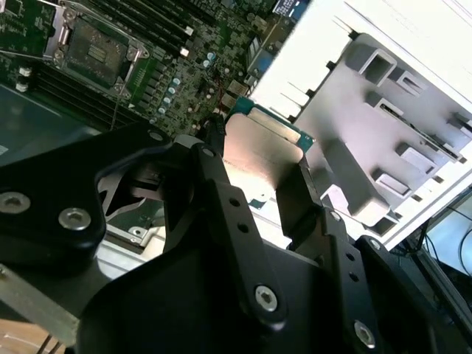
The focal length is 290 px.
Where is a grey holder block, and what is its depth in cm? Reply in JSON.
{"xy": [371, 62], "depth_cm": 32.7}
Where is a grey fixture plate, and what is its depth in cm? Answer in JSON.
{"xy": [336, 112], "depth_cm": 37.3}
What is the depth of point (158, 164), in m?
0.10
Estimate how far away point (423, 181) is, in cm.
42.2
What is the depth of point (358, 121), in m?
0.38
